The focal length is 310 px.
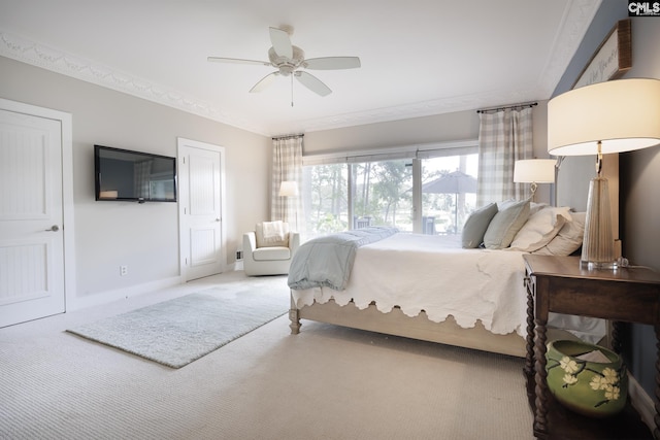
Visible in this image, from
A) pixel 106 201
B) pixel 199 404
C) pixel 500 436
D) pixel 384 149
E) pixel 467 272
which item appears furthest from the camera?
pixel 384 149

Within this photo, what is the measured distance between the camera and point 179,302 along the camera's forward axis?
136 inches

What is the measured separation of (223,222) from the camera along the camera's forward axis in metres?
5.13

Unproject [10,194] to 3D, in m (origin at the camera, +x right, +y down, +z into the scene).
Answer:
(-2.95, -0.24, 2.84)

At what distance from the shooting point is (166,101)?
4141 mm

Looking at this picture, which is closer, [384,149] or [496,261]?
[496,261]

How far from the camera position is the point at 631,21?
167cm

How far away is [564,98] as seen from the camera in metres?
1.32

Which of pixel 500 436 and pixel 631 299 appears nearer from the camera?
pixel 631 299

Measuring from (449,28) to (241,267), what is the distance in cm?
454

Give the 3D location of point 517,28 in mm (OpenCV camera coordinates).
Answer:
(1639, -1679, 2693)

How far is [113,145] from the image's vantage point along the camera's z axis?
361 cm

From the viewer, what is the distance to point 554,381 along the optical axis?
1470 mm

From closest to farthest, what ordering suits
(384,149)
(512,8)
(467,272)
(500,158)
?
(467,272)
(512,8)
(500,158)
(384,149)

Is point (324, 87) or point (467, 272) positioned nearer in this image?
point (467, 272)

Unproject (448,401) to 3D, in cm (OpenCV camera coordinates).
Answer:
(64, 99, 168)

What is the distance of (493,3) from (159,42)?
2.93m

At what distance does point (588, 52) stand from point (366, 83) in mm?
2185

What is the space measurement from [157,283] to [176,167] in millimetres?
1612

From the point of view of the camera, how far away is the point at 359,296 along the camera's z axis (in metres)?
2.37

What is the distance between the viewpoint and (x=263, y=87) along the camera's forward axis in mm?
3189

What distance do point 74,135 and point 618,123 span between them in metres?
4.40

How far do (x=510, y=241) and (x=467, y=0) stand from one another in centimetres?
183
